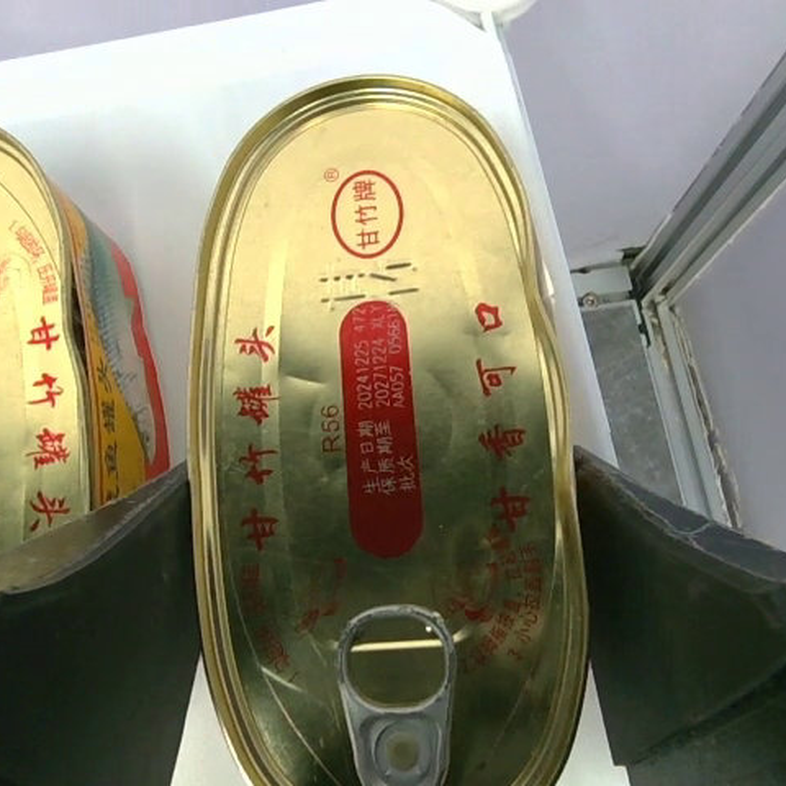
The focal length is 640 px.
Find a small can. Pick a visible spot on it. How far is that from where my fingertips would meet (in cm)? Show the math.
Where the fingertips would meet: pixel (391, 467), depth ≈ 14.9 cm
Small can: pixel (390, 573), depth ≈ 11.5 cm
Ahead = object depth − fingertip depth = 11.5 − 14.9 = -3.4 cm
Right of the fingertips ≈ 0.0 cm
Down from the fingertips ≈ 1.5 cm
Straight-line distance = √(ahead² + right² + down²) = √((-3.4)² + 0.0² + 1.5²) = 3.7 cm
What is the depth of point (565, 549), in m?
0.11
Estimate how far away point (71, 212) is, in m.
0.14
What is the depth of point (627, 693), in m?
0.11
